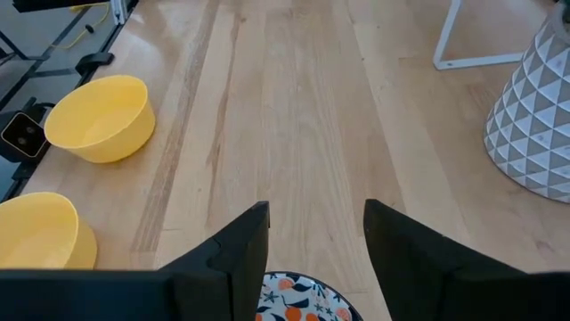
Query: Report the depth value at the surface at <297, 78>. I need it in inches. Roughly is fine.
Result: 16
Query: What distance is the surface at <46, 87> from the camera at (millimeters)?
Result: 1901
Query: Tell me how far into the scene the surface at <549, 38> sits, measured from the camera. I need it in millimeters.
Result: 203
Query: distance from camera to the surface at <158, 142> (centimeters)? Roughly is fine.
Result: 35
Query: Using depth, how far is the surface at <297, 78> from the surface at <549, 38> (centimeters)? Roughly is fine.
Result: 26
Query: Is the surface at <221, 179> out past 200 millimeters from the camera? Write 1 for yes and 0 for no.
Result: 1
